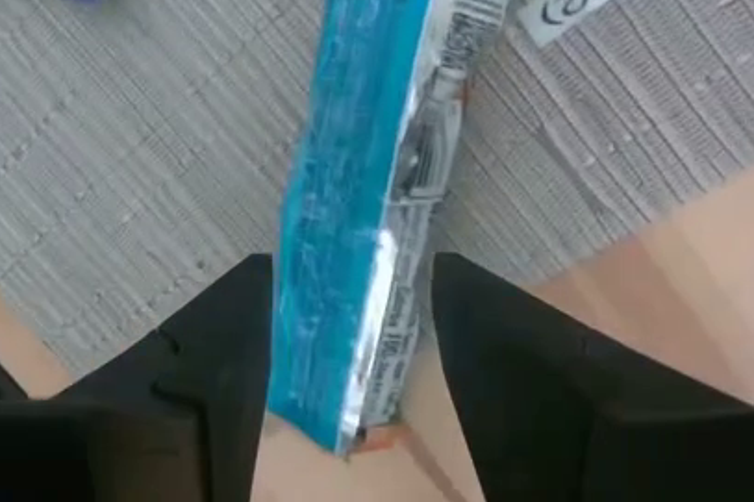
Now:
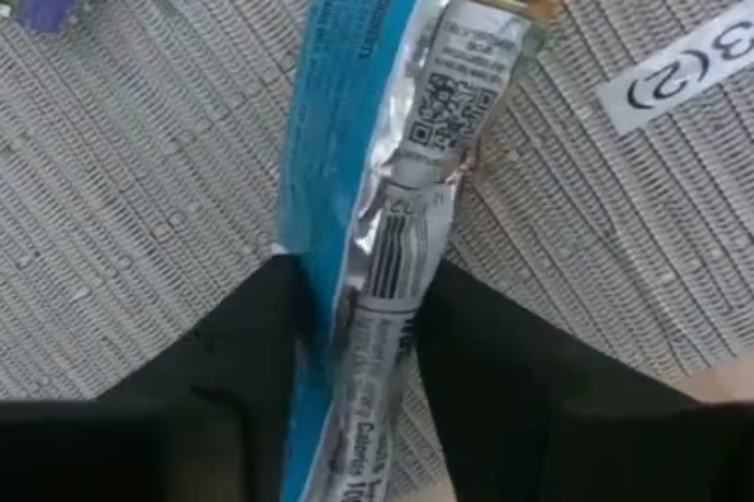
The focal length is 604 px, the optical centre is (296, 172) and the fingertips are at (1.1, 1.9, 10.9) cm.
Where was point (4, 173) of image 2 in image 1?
[60, 123]
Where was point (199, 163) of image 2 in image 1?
[212, 101]
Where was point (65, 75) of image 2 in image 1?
[102, 39]
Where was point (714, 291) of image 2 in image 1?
[627, 169]
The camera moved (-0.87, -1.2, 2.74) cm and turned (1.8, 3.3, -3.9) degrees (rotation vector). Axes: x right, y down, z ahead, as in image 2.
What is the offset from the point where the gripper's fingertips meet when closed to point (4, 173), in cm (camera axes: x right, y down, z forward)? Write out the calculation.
In image 1: (60, 123)
Lens distortion: small
Without the rotation = (60, 123) rotated by (-1.8, -3.3, 3.9) degrees = (23, 124)
Shift in y = 124 − 173 = -49 px
Pixels from centre = 124 − 172 = -48 px
Depth = (focal length × move down − pixels from centre × move ahead) / shift = (604 × (-1.2) − (-48) × 2.74) / (-49) = (-724.8 − (-131.52)) / (-49) = -593.28 / (-49) = 12.1 cm
Right of the camera = (x − centre x) × depth / focal length = (4 − 296) × 12.1 / 604 = -5.8 cm
Down from the camera = (y − centre y) × depth / focal length = (173 − 172) × 12.1 / 604 = 0.0 cm
From the fingertips = (right, down, depth) − fingertips = (-5.8, 0.0, 12.1) − (1.1, 1.9, 10.9) = (-6.9, -1.9, 1.2) cm
If I closed now, would that point be between the fingertips? no
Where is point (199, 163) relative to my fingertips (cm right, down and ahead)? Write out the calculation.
In image 1: (212, 101)
Lens distortion: small
Without the rotation = (212, 101) rotated by (-1.8, -3.3, 3.9) degrees = (181, 113)
Shift in y = 113 − 163 = -50 px
Pixels from centre = 113 − 172 = -59 px
Depth = (focal length × move down − pixels from centre × move ahead) / shift = (604 × (-1.2) − (-59) × 2.74) / (-50) = (-724.8 − (-161.66)) / (-50) = -563.14 / (-50) = 11.3 cm
Right of the camera = (x − centre x) × depth / focal length = (199 − 296) × 11.3 / 604 = -1.8 cm
Down from the camera = (y − centre y) × depth / focal length = (163 − 172) × 11.3 / 604 = -0.2 cm
From the fingertips = (right, down, depth) − fingertips = (-1.8, -0.2, 11.3) − (1.1, 1.9, 10.9) = (-2.9, -2.1, 0.4) cm
If I closed now, would that point be between the fingertips? maybe
